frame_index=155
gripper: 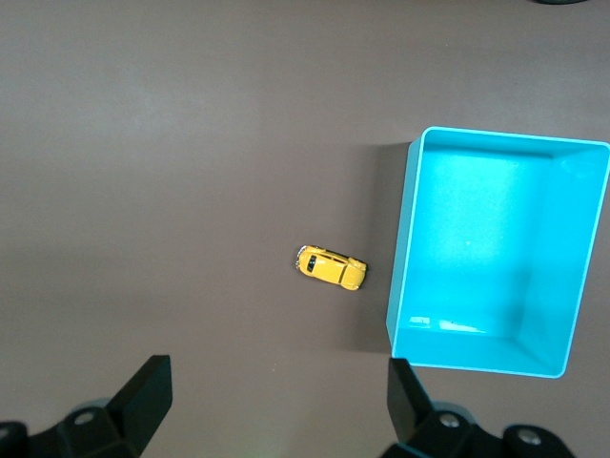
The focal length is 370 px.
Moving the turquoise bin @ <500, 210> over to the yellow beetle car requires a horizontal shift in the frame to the left.
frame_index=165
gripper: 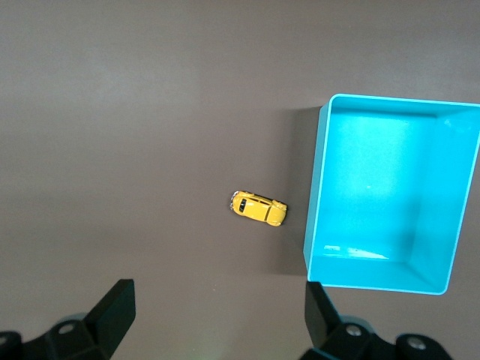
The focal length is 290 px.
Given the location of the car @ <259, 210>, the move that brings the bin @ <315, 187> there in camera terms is 9.4 centimeters left, 4.4 centimeters down and 5.0 centimeters forward.
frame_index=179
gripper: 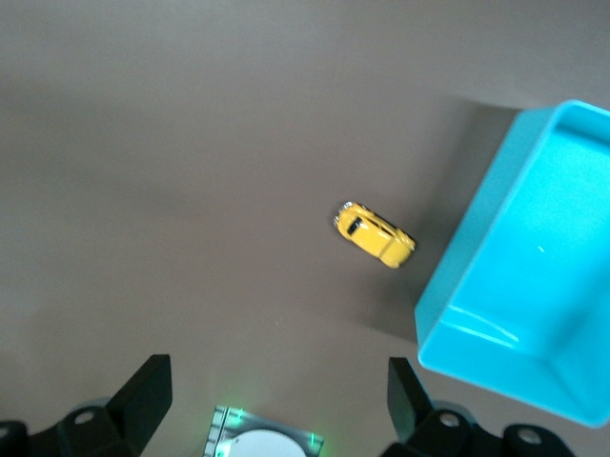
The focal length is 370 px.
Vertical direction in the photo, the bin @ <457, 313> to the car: up.
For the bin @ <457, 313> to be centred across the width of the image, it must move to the left.
